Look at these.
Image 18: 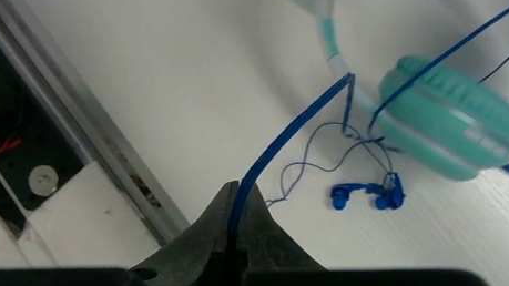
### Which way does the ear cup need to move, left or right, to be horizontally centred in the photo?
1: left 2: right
1

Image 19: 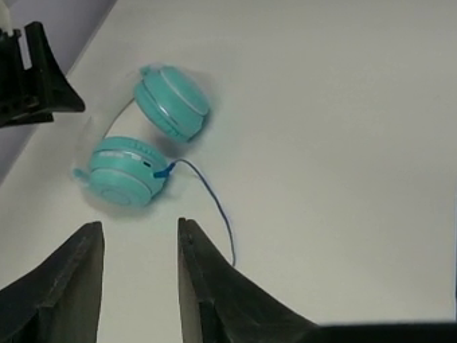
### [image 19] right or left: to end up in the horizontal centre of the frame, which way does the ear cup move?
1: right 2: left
1

